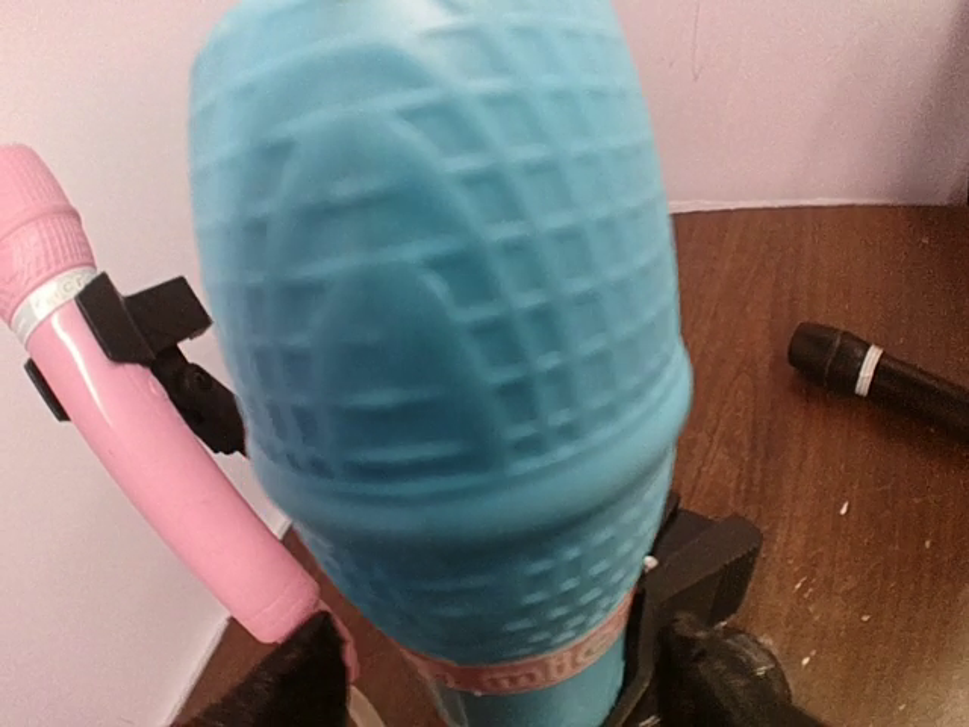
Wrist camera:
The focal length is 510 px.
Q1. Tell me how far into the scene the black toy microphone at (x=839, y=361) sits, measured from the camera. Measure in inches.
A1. 12.2

